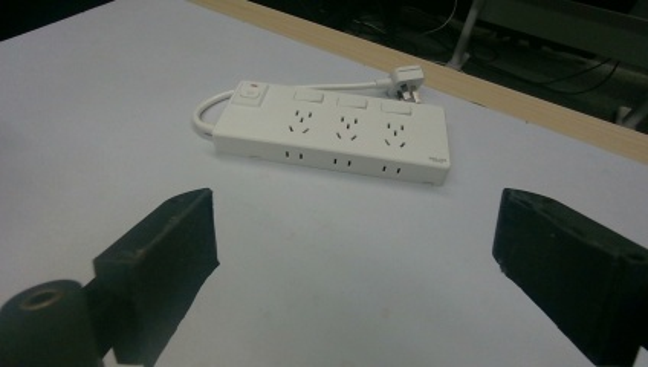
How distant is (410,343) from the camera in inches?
8.42

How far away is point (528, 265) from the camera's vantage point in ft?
0.263

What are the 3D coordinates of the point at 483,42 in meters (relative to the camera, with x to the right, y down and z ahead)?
(0.859, -0.755, 1.770)

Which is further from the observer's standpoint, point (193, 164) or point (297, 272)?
point (193, 164)

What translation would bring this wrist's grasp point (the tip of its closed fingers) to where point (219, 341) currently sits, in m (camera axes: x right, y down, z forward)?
(-0.075, 0.094, 0.097)

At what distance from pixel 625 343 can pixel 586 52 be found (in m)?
2.100

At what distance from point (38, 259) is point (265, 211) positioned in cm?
16.5

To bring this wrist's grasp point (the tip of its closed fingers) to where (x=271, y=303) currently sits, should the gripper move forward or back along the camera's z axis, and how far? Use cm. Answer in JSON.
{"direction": "forward", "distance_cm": 11.4}

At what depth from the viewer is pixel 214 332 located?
21.3cm

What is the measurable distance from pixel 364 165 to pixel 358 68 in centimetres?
17.9

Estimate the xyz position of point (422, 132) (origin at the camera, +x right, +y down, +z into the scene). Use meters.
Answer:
(0.092, -0.047, 0.308)

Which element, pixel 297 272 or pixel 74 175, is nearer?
pixel 297 272

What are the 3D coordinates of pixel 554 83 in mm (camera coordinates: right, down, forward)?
(1085, -469, 1551)

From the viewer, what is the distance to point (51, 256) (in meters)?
0.241

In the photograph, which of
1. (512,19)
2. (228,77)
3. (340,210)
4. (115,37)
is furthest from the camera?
(512,19)

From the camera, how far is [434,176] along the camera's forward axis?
0.291 metres

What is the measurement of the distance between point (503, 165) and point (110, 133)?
1.263 ft

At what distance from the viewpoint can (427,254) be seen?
25.6 cm

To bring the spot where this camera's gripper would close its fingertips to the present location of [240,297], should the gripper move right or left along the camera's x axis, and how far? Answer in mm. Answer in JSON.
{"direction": "left", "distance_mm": 66}

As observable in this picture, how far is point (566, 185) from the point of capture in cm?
30.7

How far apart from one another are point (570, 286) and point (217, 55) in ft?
1.450

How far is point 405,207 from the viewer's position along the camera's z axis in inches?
11.17

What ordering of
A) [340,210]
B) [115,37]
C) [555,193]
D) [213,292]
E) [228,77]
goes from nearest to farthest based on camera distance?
[213,292]
[340,210]
[555,193]
[228,77]
[115,37]

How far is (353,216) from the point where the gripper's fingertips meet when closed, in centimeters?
16.5

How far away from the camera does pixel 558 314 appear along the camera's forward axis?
0.073 m

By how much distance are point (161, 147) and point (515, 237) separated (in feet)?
1.026

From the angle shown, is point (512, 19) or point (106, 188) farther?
point (512, 19)
